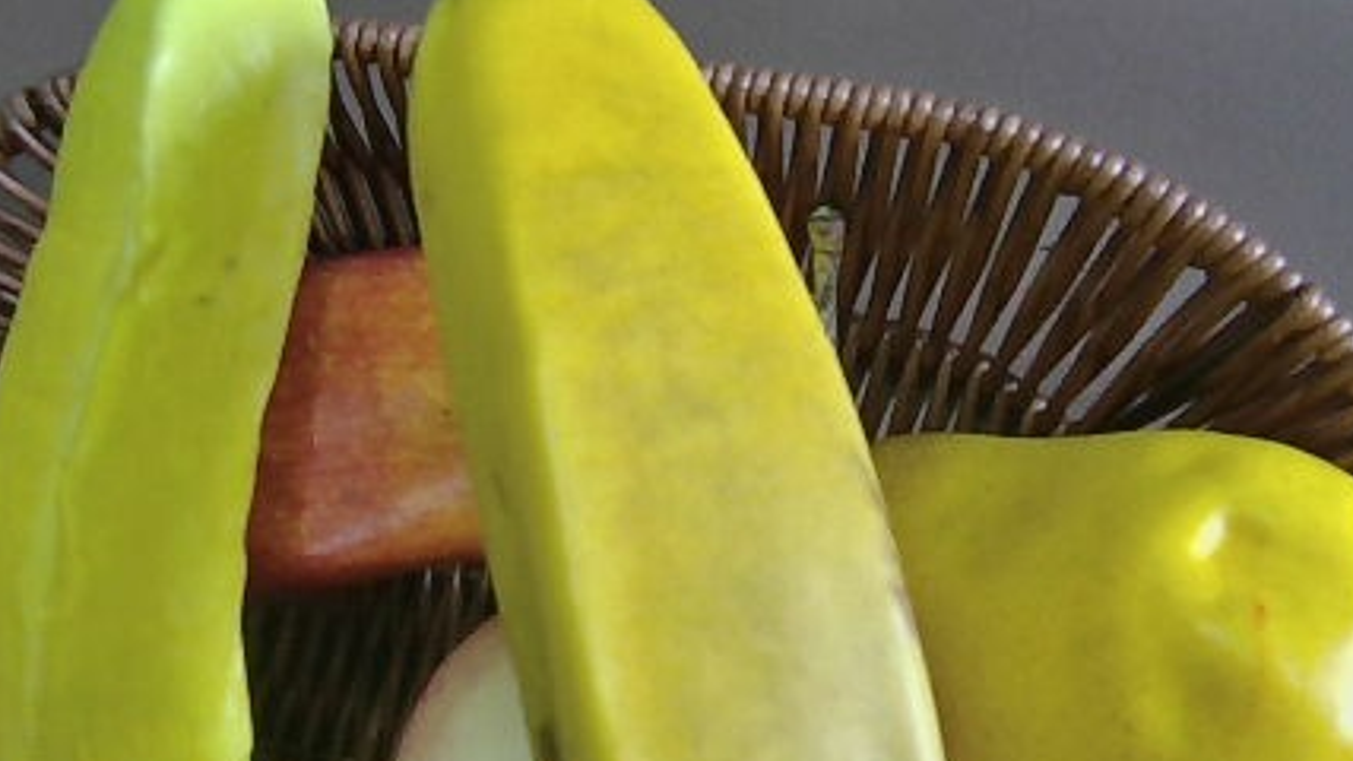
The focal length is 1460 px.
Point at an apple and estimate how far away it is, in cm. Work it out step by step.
Pixel: (359, 496)
Edges: (321, 262), (369, 579)
Apparent span = √((369 − 321)² + (579 − 262)²) = 321 px
True span ≈ 5.1 cm
Depth = focal length × true span ÷ apparent span = 1460 × 5.1 ÷ 321 = 23.2 cm
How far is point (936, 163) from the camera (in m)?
0.233
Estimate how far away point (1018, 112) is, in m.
0.270
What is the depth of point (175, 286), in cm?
19.4
